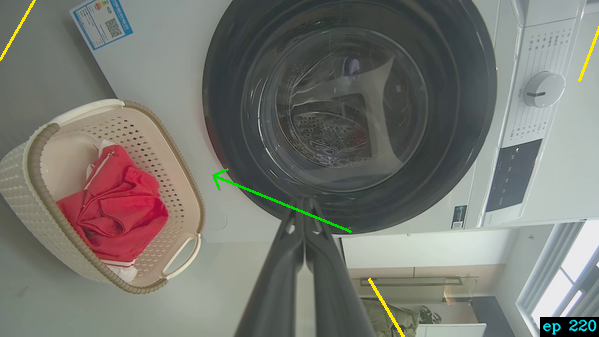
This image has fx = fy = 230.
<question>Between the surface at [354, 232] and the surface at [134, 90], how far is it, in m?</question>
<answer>0.462 metres</answer>
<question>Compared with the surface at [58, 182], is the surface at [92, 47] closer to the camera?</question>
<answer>no</answer>
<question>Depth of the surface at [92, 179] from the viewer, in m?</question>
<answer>0.276 metres</answer>
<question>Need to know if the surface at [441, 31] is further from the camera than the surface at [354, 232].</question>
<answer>no</answer>
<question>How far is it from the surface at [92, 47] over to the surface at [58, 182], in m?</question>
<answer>0.211 metres</answer>
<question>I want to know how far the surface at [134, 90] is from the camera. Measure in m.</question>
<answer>0.358 metres</answer>
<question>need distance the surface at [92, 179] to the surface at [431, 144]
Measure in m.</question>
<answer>0.479 metres</answer>
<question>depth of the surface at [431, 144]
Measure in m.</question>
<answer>0.359 metres</answer>
